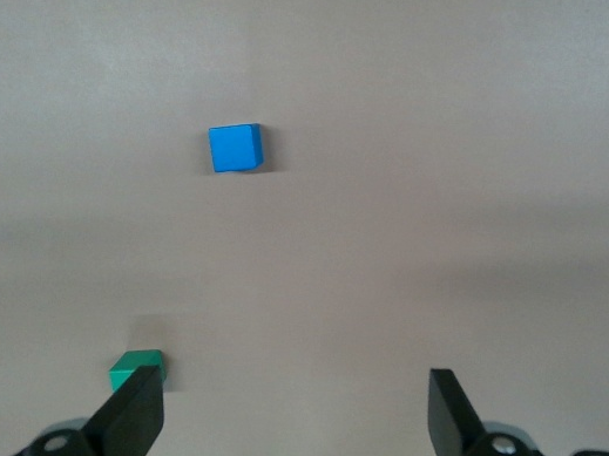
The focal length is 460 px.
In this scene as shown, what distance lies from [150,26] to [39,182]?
0.244 m

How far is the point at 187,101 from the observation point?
54.7 centimetres

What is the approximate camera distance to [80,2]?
1.732 feet

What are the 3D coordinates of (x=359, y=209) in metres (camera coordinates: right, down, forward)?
(0.069, -0.024, 0.563)

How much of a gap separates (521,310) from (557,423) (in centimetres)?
18.5

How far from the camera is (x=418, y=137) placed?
0.534m

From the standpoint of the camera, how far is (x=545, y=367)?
59.7cm

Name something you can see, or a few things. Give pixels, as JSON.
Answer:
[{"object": "green cube", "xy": [142, 358]}]

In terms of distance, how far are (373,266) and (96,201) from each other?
1.189 feet

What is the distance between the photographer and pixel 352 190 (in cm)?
55.8

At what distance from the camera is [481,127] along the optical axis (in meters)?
0.524

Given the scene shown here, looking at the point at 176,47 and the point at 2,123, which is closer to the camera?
the point at 176,47

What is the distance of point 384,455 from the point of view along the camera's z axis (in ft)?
2.148

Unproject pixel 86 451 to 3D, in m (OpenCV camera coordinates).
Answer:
(-0.052, 0.054, 0.113)

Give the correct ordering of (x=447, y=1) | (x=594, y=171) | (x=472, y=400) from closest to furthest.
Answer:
(x=447, y=1), (x=594, y=171), (x=472, y=400)

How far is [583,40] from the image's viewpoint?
48.9 cm

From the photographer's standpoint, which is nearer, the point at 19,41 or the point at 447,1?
the point at 447,1

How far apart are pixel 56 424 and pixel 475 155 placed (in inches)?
27.30
